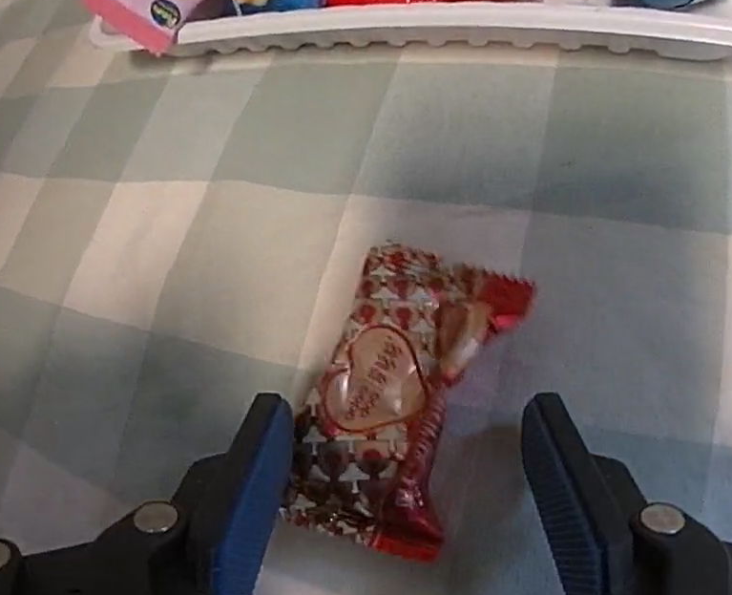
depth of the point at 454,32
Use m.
0.164 metres
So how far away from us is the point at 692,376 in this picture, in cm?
12.1 centimetres
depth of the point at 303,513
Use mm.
125 millimetres
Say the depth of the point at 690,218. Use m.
0.133 metres
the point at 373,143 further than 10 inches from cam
no
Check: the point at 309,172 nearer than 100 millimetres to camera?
no
